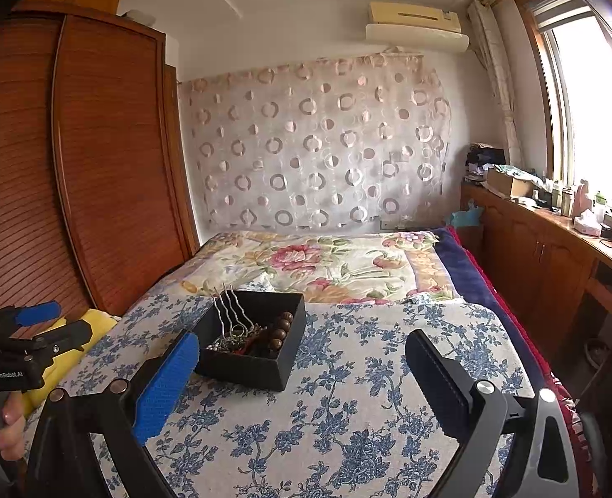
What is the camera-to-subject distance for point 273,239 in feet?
5.06

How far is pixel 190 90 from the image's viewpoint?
1902mm

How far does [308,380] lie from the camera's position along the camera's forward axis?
27.5 cm

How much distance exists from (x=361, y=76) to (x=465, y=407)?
7.370 ft

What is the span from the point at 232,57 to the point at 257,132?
2.691 ft

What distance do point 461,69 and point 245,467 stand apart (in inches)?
104.41

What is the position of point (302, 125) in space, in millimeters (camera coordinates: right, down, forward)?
(-24, -1023, 1943)

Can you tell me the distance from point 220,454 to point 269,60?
244.8 cm

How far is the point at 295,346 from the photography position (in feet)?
1.02

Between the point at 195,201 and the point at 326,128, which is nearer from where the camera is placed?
the point at 326,128

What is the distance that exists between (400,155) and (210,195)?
1729mm

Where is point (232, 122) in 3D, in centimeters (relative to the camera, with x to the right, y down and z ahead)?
(-64.1, -111.6, 199.2)

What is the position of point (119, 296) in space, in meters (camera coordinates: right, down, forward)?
(-0.813, 0.196, 0.886)

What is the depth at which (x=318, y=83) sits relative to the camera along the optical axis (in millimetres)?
1793

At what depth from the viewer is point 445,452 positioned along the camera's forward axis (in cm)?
15.7

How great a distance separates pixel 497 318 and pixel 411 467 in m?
0.28

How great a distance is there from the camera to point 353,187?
208.2 cm

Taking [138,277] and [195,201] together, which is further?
[195,201]

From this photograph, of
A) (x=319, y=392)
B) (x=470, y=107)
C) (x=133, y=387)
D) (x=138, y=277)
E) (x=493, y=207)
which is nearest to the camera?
(x=133, y=387)

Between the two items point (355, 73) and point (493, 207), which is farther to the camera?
point (355, 73)

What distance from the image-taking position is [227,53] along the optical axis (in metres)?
1.77

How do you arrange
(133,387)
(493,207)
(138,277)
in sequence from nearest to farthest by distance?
(133,387)
(138,277)
(493,207)

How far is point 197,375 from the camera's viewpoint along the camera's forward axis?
286mm
